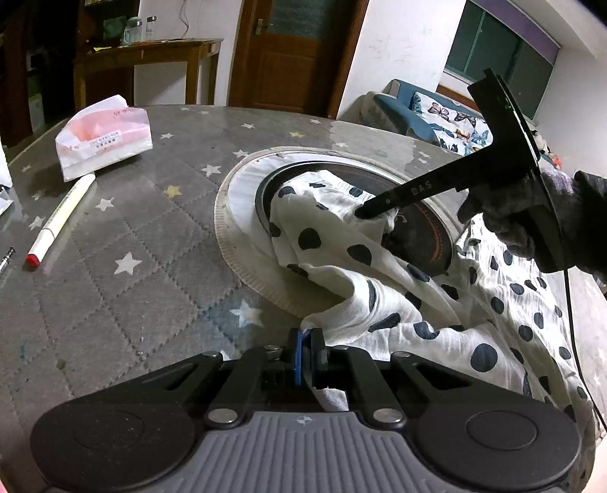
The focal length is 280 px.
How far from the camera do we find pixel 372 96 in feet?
5.687

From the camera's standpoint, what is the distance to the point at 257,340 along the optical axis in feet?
0.567

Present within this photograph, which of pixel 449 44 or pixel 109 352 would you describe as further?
pixel 449 44

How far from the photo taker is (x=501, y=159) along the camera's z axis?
0.534ft

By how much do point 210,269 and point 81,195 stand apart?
0.601 feet

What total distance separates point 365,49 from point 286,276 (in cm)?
218.7

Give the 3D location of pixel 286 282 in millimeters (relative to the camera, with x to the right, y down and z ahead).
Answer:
(-14, 12, 211)

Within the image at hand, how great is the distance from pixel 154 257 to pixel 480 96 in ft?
0.908

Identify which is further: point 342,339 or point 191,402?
point 342,339

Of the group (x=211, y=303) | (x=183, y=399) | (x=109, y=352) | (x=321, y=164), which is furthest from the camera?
(x=321, y=164)

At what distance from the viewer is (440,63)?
5.425 ft

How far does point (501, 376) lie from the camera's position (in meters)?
0.155

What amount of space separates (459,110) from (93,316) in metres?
2.525

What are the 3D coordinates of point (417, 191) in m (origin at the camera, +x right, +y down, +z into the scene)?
(0.096, -0.065, 0.223)

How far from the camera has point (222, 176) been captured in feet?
0.974

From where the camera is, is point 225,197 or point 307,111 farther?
point 307,111

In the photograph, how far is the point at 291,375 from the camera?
0.100 meters

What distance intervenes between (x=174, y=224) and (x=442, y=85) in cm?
274.5

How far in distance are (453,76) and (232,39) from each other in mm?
2109

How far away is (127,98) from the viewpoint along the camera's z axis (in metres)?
1.601

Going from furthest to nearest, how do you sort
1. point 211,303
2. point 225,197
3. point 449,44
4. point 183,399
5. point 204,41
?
1. point 449,44
2. point 204,41
3. point 225,197
4. point 211,303
5. point 183,399

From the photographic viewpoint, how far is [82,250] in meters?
0.185

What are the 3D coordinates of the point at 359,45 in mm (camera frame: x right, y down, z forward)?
(395, -1636, 1582)
